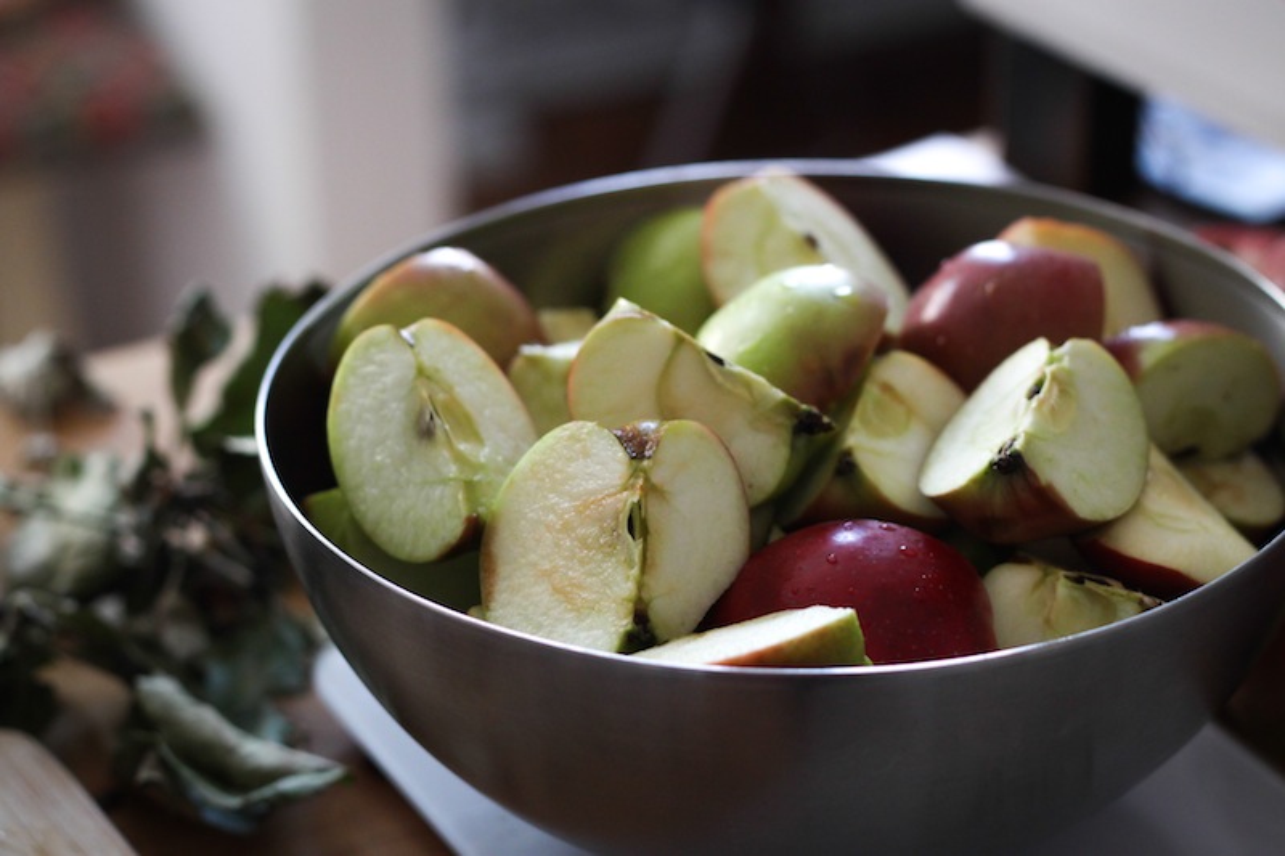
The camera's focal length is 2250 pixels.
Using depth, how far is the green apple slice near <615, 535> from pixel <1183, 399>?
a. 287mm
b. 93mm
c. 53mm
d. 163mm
d.
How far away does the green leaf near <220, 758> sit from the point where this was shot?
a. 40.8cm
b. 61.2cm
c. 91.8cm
b.
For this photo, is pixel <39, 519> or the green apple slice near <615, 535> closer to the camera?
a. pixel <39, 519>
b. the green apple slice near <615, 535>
b.
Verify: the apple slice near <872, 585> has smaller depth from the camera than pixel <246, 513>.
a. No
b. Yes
b.
